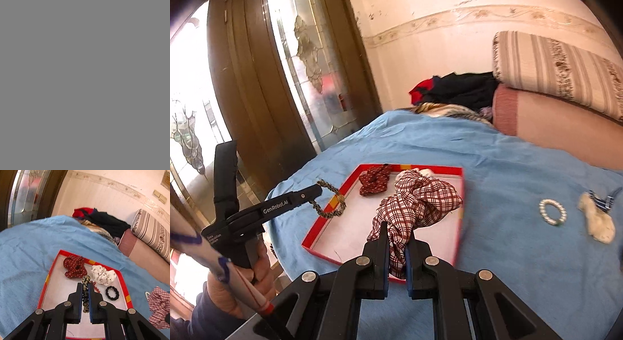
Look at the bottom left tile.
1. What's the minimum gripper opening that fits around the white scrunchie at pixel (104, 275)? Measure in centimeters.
8.2 centimeters
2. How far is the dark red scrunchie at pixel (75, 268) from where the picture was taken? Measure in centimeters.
27.2 centimeters
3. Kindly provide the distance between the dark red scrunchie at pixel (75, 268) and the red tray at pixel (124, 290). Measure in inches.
7.9 inches
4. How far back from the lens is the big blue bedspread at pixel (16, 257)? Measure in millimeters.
236 millimeters
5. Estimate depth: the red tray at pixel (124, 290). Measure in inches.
12.3 inches
